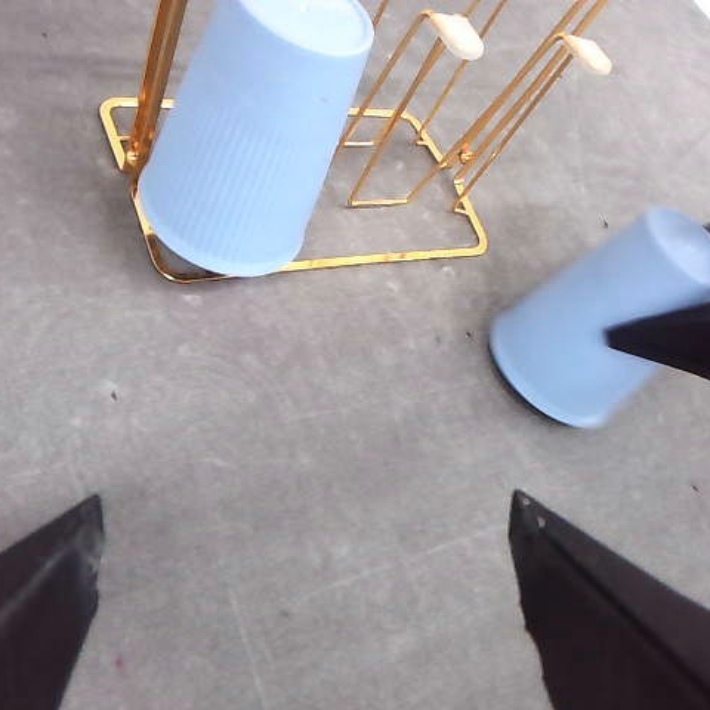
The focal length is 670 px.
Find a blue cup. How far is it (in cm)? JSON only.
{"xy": [664, 265], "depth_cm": 31.5}
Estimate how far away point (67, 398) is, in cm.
29.6
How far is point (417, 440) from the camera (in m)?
0.354
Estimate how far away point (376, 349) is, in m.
0.376
